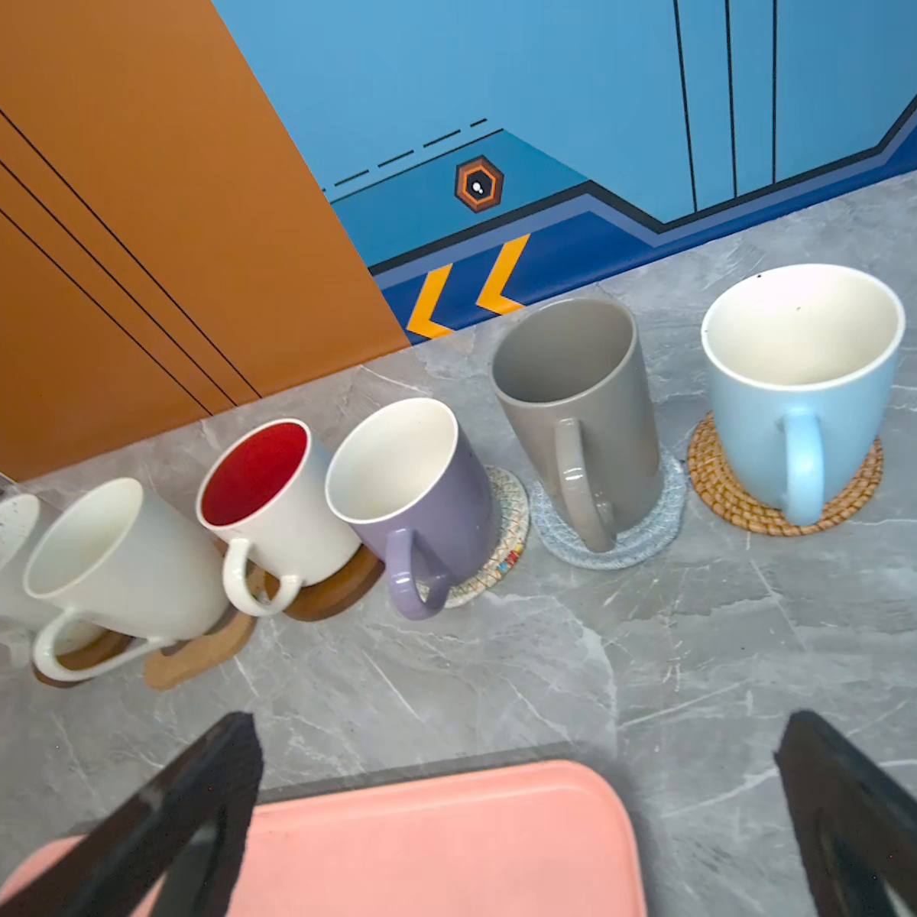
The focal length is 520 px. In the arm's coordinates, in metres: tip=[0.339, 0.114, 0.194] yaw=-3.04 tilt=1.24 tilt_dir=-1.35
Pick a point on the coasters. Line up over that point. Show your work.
Coasters: pixel (711, 478)
Going straight down, the gripper lands at: (665, 858)
Gap right in the image ≈ 0.063 m
Gap up in the image ≈ 0.177 m
Image right, in the arm's axes = (cos(yaw), sin(yaw)) = (cos(-3.04), sin(-3.04)) = (-0.995, -0.101)
Image up, in the arm's axes = (-sin(yaw), cos(yaw)) = (0.101, -0.995)
Move = gap right × image right + gap up × image up = 0.063 × (-0.995, -0.101) + 0.177 × (0.101, -0.995) = (-0.045, -0.182) m
Goal = tip + move = (0.339, 0.114) + (-0.045, -0.182) = (0.294, -0.068) m
Length of the move = √((-0.045)² + (-0.182)²) = 0.187 m
Lined up to begin with (within 0.02 m)? 0.187 ≥ 0.02, so no
